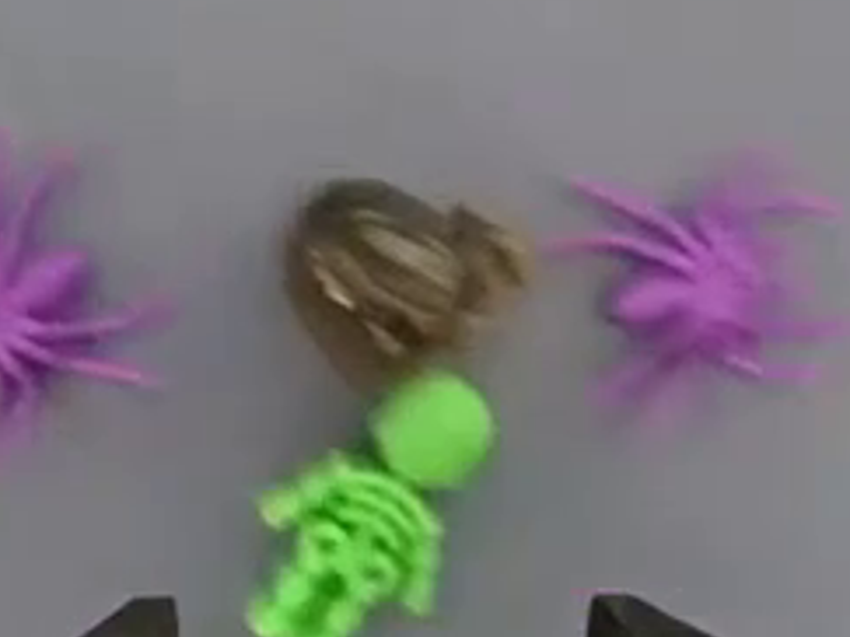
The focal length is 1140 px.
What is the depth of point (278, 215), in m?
0.125
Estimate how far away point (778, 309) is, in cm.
12.9
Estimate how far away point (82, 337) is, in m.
0.126
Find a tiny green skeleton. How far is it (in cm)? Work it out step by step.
Pixel: (355, 512)
Edges: (253, 626), (492, 437)
Span in pixels = sqrt((492 - 253)^2 + (626 - 437)^2) = 305 px
Real span: about 3.3 cm
Distance from the camera = focal length * real span / span in pixels = 1140 * 3.3 / 305 = 12.3 cm
